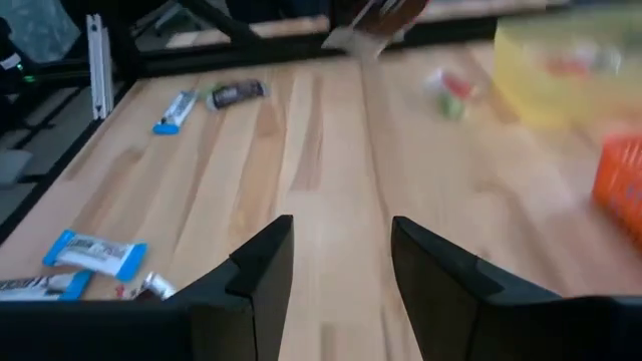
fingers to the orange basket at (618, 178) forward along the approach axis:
5 in
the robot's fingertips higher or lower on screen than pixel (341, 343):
higher
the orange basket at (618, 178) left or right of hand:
right
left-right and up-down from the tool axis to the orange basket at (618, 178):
right by 8 in, down by 1 in
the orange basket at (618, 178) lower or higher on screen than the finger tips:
higher
